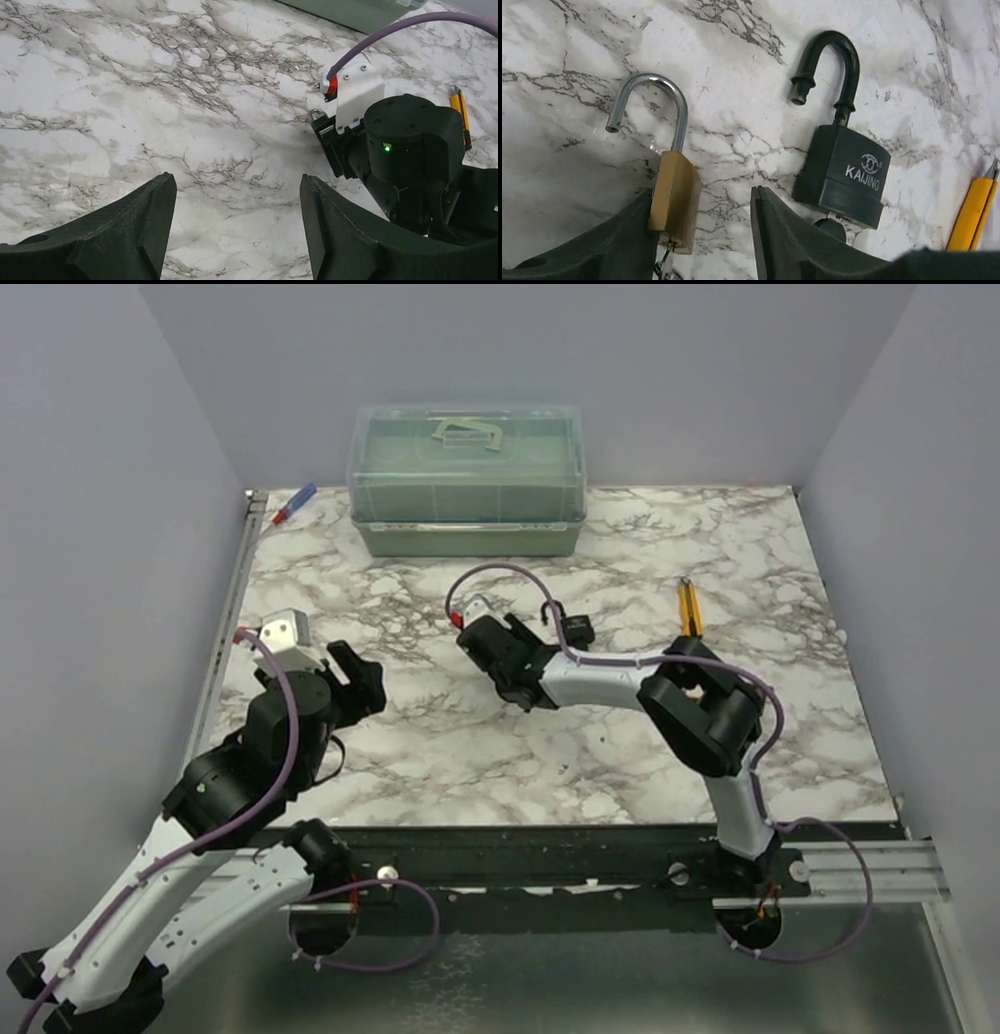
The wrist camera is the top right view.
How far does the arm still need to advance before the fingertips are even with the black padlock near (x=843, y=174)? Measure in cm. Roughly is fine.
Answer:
3
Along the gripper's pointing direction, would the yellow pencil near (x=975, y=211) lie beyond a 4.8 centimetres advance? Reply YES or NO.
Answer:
YES.
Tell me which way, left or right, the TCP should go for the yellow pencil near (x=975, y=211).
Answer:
right
